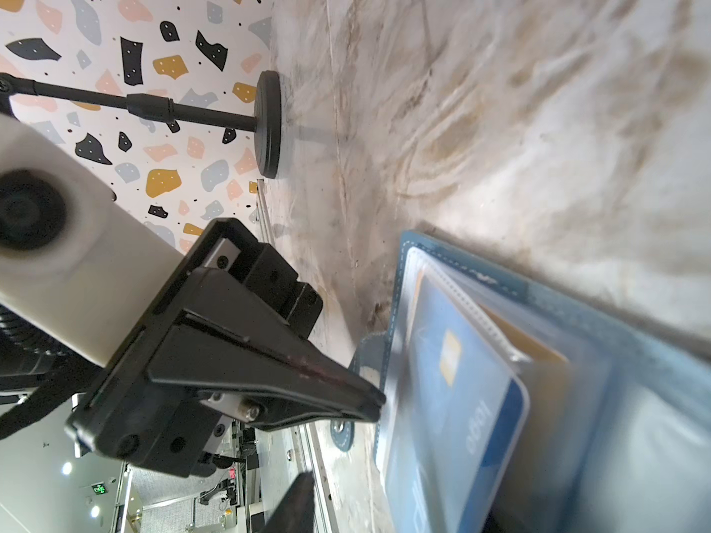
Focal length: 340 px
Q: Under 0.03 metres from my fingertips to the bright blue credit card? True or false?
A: False
